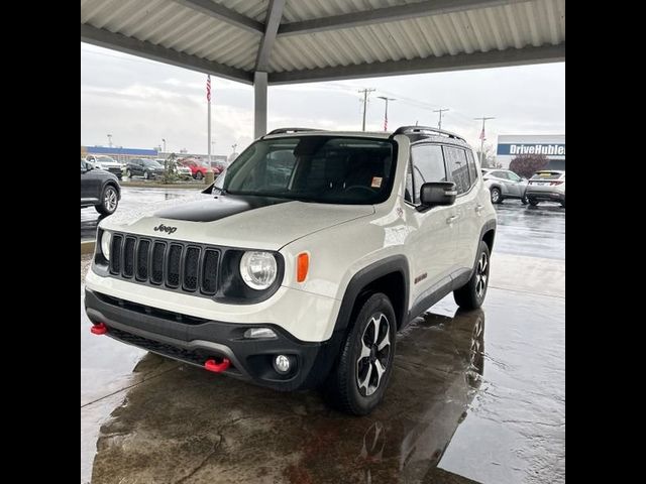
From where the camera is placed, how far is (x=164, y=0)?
8148 millimetres

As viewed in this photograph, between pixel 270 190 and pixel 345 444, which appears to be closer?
pixel 345 444

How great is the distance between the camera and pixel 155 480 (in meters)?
2.58

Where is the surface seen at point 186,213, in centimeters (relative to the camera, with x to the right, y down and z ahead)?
(-86, -18, 332)

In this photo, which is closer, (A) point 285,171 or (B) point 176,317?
(B) point 176,317

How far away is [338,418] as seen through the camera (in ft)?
10.6

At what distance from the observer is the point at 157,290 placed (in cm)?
297

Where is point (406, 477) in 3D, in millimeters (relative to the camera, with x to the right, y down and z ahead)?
(421, 1191, 2674)

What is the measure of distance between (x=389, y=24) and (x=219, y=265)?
295 inches

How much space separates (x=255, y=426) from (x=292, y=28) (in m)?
7.99

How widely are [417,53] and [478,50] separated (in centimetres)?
112

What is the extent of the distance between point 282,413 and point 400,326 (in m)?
0.99

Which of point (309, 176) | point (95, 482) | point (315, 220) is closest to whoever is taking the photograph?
point (95, 482)

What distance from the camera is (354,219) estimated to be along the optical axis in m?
3.23

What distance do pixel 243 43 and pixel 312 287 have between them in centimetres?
842

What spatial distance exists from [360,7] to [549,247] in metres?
5.98

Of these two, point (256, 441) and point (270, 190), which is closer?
point (256, 441)

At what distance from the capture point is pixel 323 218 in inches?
125

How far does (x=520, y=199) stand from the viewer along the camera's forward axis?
2411 cm

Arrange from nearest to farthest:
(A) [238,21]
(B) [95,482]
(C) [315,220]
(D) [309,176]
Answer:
1. (B) [95,482]
2. (C) [315,220]
3. (D) [309,176]
4. (A) [238,21]

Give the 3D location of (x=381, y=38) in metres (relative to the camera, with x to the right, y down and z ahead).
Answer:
(1.03, -3.62, 9.42)

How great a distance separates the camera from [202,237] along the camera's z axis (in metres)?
2.89

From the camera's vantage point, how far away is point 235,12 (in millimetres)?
8969
